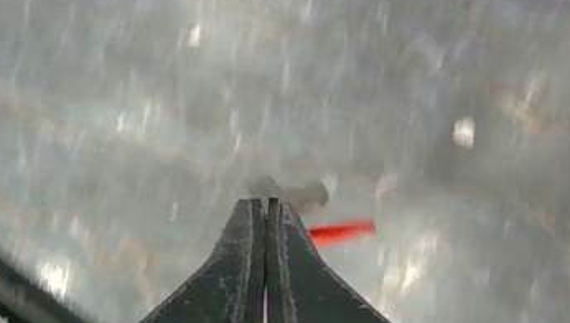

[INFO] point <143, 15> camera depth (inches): 9.9
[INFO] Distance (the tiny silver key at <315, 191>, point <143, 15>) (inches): 3.5
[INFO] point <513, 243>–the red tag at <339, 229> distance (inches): 2.3
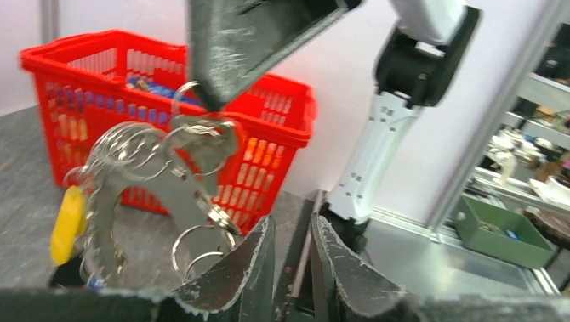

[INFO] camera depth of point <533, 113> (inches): 34.9
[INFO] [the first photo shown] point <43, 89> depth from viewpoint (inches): 10.6
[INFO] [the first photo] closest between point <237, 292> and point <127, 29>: point <237, 292>
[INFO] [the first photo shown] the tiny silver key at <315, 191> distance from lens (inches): 10.0
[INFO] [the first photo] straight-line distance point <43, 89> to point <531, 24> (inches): 7.0
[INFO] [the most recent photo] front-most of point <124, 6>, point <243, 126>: point <243, 126>
